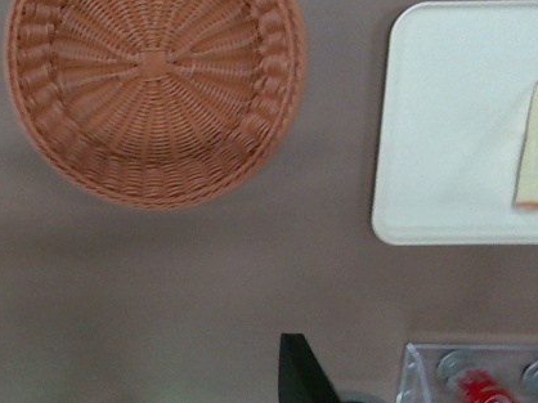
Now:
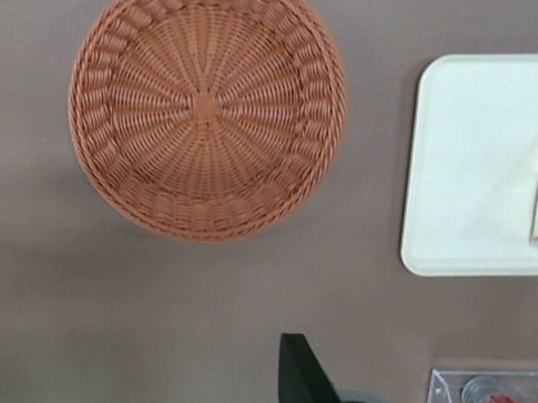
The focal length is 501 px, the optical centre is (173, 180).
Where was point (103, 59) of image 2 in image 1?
[41, 12]
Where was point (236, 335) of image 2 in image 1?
[198, 307]
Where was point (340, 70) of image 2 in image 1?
[298, 19]
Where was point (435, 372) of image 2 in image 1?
[410, 346]
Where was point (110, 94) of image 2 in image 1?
[53, 51]
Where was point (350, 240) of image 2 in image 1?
[318, 207]
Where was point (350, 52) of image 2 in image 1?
[314, 0]
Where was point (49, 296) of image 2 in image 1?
[2, 267]
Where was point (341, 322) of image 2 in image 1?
[310, 294]
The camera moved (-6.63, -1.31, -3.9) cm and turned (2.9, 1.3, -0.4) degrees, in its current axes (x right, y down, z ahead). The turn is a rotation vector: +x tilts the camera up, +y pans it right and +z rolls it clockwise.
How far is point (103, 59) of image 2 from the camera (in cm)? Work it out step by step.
In image 1: (41, 12)
Lens distortion: small
With the camera's turn undone = (41, 12) rotated by (-2.9, -1.3, 0.4) degrees = (32, 38)
Parallax in x = 32 - 103 = -71 px
Pixels from centre = 32 - 173 = -141 px
Depth = (focal length × move right - pixels from centre × move ahead) / parallax = (501 × (-6.63) - (-141) × (-3.9)) / (-71) = (-3321.63 - 549.9) / (-71) = -3871.53 / (-71) = 54.5 cm
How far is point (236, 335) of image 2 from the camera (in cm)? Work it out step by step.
In image 1: (198, 307)
Lens distortion: small
With the camera's turn undone = (198, 307) rotated by (-2.9, -1.3, 0.4) degrees = (186, 334)
Parallax in x = 186 - 236 = -50 px
Pixels from centre = 186 - 173 = 13 px
Depth = (focal length × move right - pixels from centre × move ahead) / parallax = (501 × (-6.63) - 13 × (-3.9)) / (-50) = (-3321.63 - (-50.7)) / (-50) = -3270.93 / (-50) = 65.4 cm
